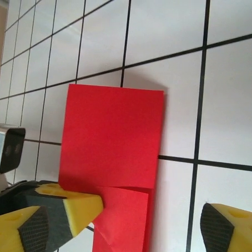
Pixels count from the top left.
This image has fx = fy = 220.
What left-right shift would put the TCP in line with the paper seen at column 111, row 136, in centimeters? 1.0 centimeters left, more or less.
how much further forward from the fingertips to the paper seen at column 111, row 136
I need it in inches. About 4.8 inches along the axis.
